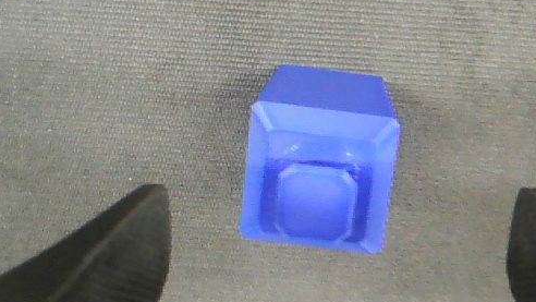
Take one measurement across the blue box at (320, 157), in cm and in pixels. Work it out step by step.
Actual span ≈ 4.4 cm
Endpoints: (249, 149), (394, 167)
Span in pixels = sqrt((394 - 249)^2 + (167 - 149)^2) = 146 px
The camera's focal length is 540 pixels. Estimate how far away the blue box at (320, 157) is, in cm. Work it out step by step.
Depth = focal length * actual span / span in pixels = 540 * 4.4 / 146 = 16.3 cm
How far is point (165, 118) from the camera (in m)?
0.238
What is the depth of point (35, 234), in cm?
24.9
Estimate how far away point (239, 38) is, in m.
0.231
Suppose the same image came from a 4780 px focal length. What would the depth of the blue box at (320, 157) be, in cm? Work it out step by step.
Depth = focal length * actual span / span in pixels = 4780 * 4.4 / 146 = 144.1 cm
